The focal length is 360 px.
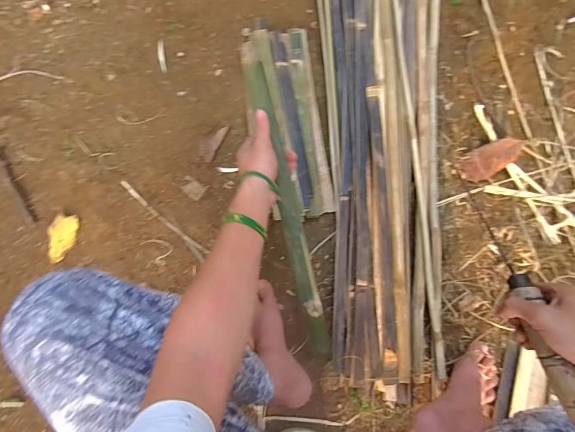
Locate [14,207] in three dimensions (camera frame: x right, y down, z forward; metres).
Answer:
(-0.576, -0.017, 0.722)

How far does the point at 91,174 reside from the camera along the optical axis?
0.738 meters

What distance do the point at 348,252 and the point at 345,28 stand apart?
481 millimetres

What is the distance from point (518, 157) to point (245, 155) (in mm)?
622

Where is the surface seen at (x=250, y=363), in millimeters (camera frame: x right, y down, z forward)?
(-60, 235, 568)

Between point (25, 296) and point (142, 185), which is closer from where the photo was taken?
point (25, 296)

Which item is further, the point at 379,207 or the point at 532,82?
the point at 532,82

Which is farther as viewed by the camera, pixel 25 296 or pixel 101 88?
pixel 101 88

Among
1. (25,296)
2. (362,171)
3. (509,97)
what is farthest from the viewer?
(509,97)

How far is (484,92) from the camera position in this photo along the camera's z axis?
0.806 meters

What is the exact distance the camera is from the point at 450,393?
27.09 inches

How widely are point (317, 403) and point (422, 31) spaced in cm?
82.0

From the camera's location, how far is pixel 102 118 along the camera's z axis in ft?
2.534

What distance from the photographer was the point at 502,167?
785 mm

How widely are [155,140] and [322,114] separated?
36.9 centimetres

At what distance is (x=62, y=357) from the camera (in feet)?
1.145

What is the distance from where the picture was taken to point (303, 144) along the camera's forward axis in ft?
2.390

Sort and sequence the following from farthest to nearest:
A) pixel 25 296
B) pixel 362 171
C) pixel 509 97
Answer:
pixel 509 97 > pixel 362 171 > pixel 25 296

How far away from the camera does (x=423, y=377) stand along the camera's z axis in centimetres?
72.5

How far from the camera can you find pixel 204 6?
2.738 feet

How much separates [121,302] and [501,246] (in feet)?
2.428

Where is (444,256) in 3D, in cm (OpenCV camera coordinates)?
(33.1, 8.7, 78.0)

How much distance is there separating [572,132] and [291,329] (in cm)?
74.2
